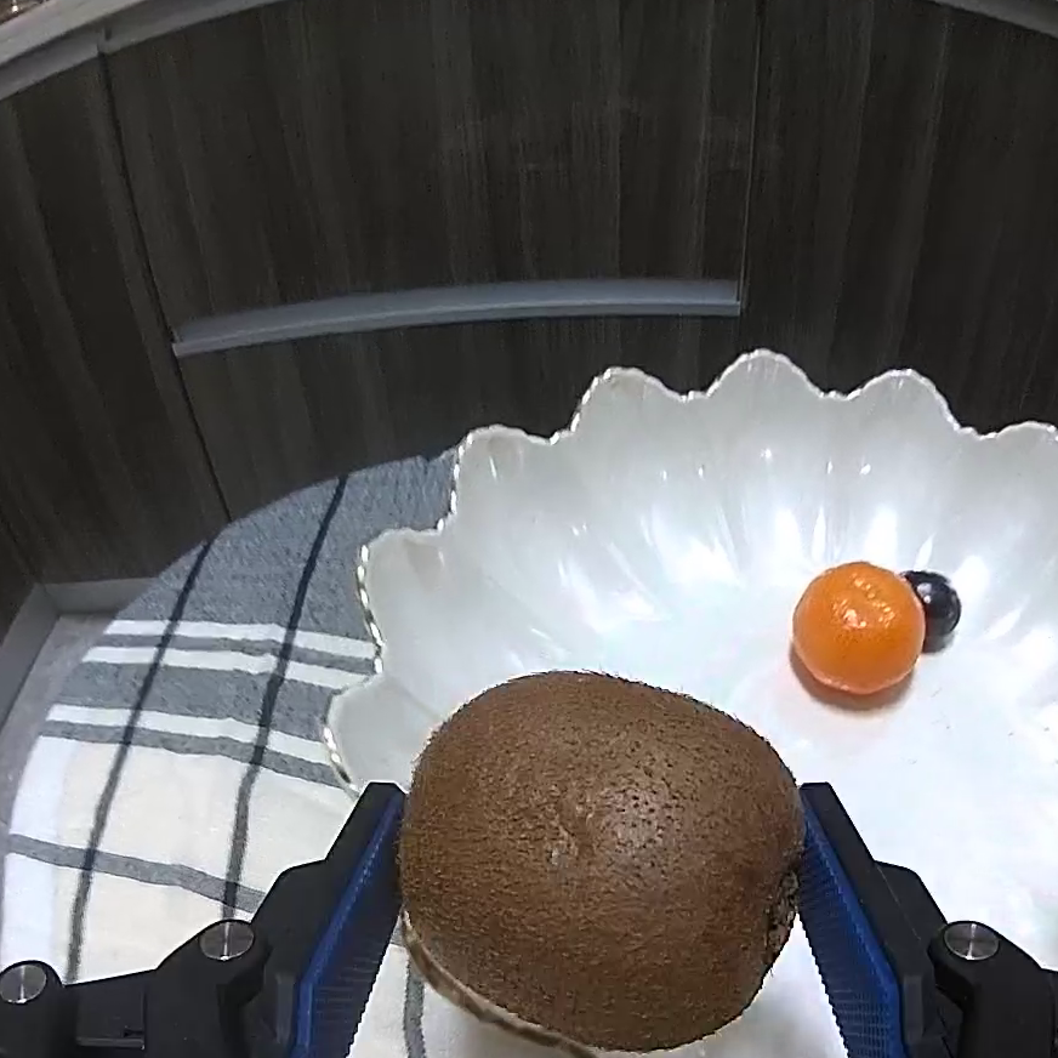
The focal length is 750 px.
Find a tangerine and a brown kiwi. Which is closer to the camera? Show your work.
Tangerine: at (858, 615), depth ~ 22.9 cm
Brown kiwi: at (602, 840), depth ~ 9.0 cm
Compare the depths: 9.0 < 22.9
Closer: brown kiwi
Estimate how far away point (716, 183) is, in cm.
58.9
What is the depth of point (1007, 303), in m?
0.658
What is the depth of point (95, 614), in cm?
92.6
